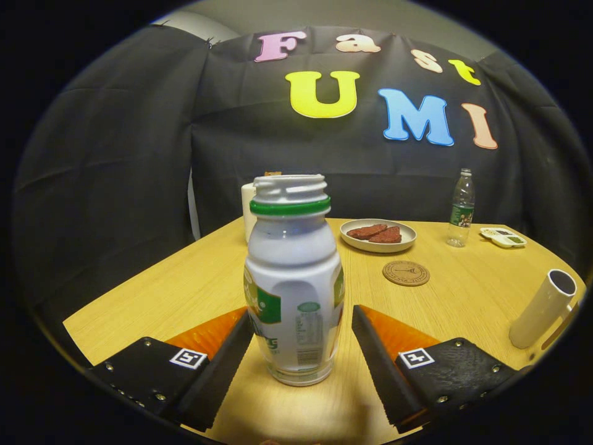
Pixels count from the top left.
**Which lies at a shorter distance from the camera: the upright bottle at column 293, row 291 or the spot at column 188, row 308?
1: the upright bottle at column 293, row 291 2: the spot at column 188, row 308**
1

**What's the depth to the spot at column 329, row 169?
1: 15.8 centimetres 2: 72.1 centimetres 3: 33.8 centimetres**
2

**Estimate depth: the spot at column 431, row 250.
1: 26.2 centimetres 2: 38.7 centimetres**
2

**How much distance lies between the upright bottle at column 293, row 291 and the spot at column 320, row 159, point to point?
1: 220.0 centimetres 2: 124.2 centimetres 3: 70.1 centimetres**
3

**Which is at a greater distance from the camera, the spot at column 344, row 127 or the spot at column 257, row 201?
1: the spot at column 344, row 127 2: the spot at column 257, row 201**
1

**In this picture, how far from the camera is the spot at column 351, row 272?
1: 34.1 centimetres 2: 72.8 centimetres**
1

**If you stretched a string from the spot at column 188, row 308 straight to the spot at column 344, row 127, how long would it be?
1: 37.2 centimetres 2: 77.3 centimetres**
2

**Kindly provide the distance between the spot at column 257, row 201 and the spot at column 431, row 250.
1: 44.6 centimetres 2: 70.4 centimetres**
1

